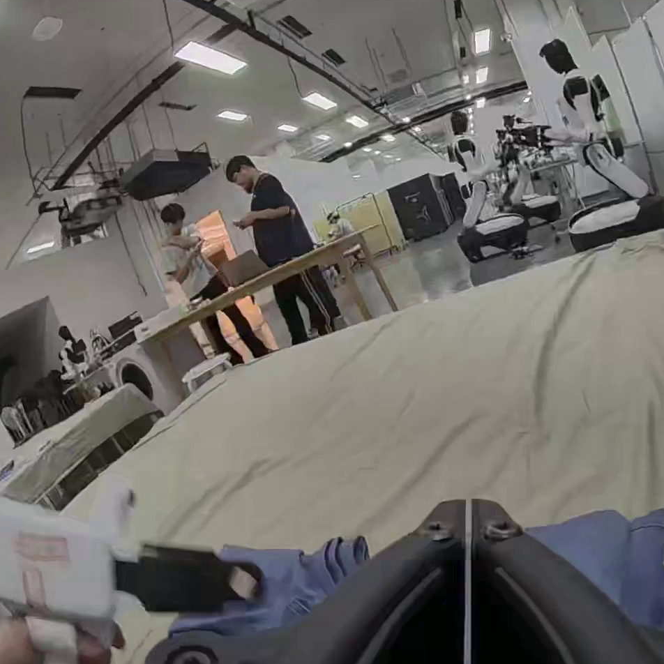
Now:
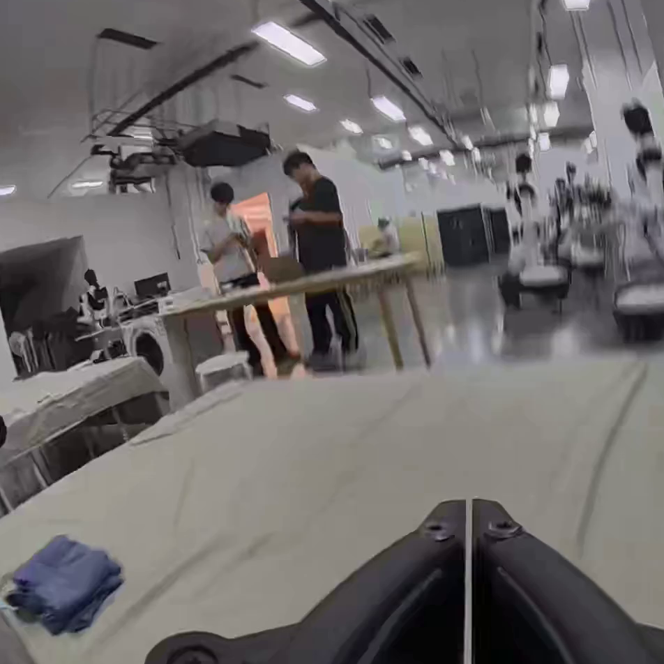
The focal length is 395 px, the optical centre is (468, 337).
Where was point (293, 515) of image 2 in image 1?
[280, 442]
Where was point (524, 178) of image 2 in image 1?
[462, 137]
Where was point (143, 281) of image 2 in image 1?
[116, 325]
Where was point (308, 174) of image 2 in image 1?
[251, 175]
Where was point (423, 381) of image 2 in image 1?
[390, 320]
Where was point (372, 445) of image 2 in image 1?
[346, 376]
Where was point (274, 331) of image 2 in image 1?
[253, 337]
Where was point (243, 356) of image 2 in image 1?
[224, 357]
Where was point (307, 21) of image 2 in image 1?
[224, 34]
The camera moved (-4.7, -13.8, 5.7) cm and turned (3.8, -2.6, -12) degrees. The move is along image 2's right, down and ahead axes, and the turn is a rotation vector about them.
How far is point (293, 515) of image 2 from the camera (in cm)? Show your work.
In image 1: (280, 442)
Lens distortion: too large to triangulate
Depth ~ 57.0 cm
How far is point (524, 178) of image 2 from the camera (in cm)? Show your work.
In image 1: (462, 137)
Lens distortion: too large to triangulate
Depth ~ 368.2 cm
